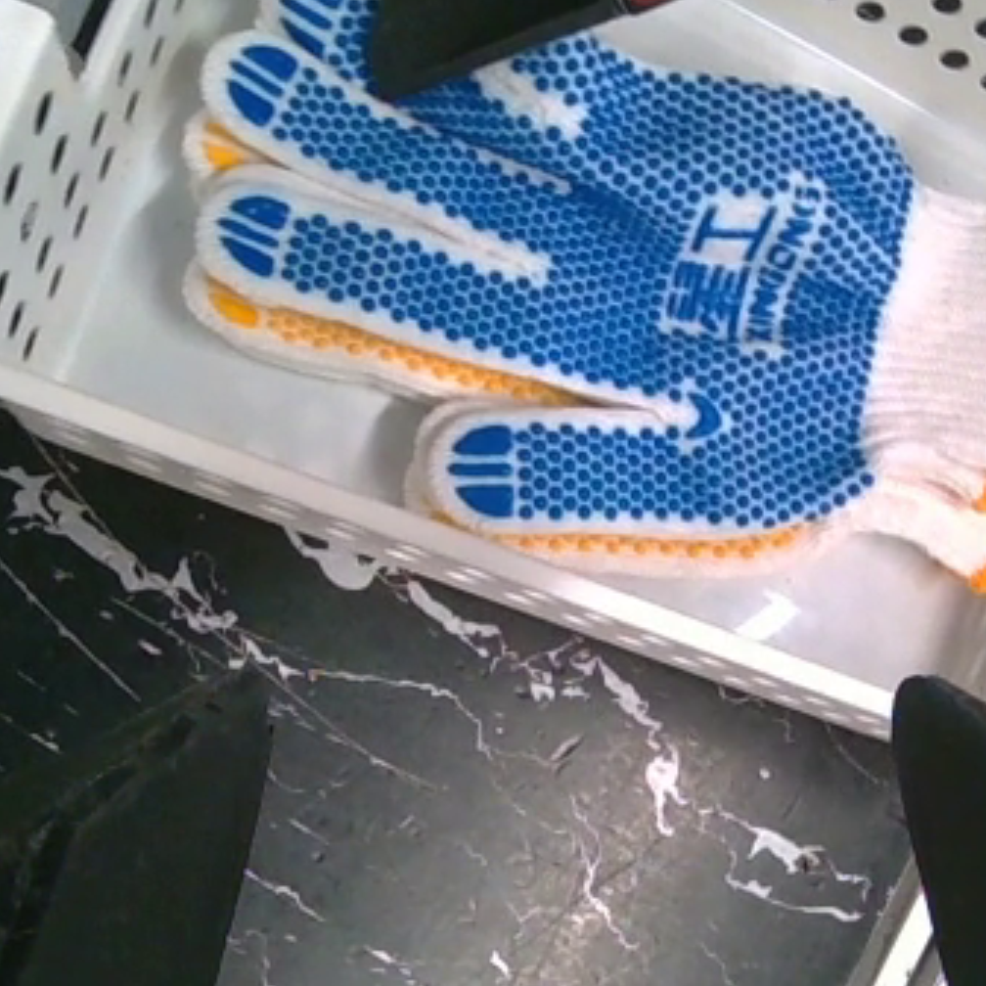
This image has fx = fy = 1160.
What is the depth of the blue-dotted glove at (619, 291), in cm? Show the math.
Real span: about 12.0 cm
Edges: (547, 535), (684, 74)
Apparent span = sqrt((684 - 547)^2 + (535 - 74)^2) = 481 px
Distance = focal length * real span / apparent span = 1160 * 12.0 / 481 = 28.9 cm
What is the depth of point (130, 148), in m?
0.266
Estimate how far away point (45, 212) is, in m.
0.224
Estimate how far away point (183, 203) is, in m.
0.272
